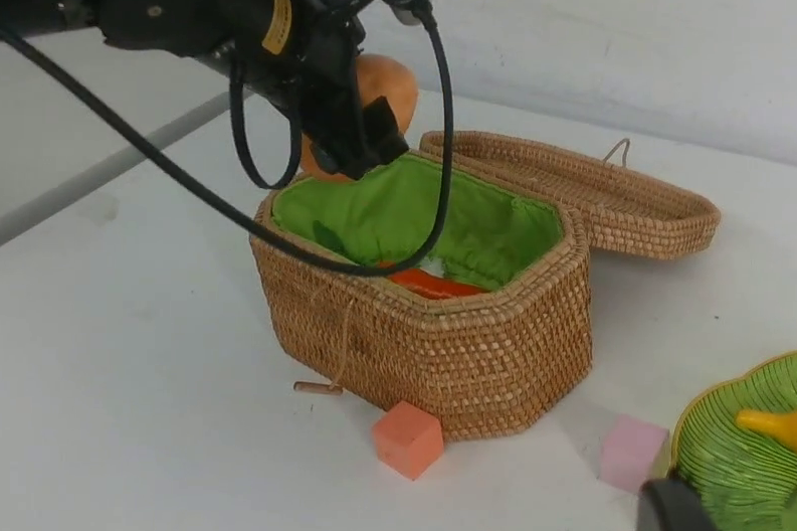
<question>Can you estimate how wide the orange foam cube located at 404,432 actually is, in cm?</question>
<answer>approximately 4.8 cm</answer>
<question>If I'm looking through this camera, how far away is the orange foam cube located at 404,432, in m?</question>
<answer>approximately 0.634 m</answer>
